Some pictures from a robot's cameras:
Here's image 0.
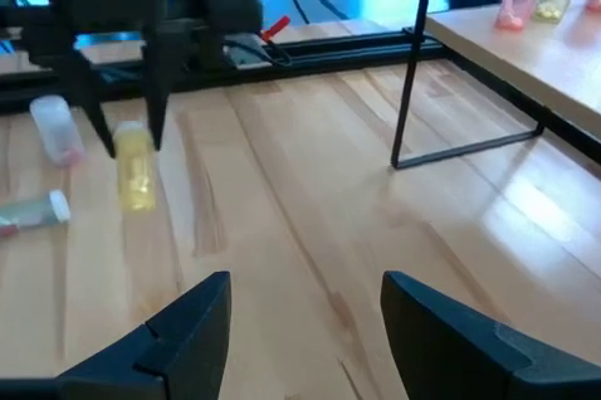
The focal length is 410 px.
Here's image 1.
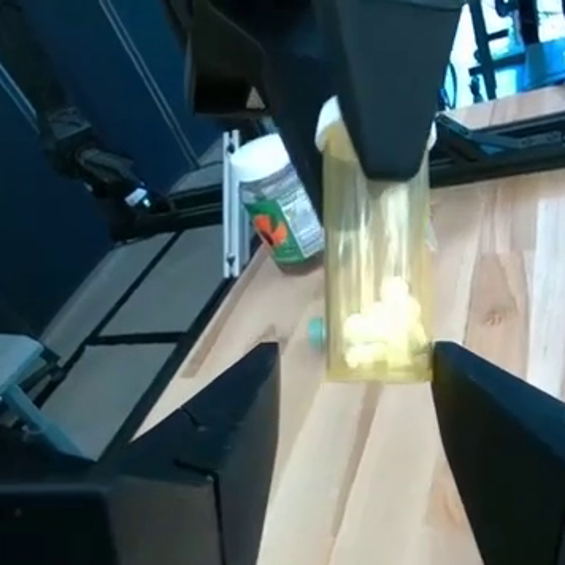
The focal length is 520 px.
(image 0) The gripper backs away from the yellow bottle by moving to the right.
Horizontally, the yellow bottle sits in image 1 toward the right.
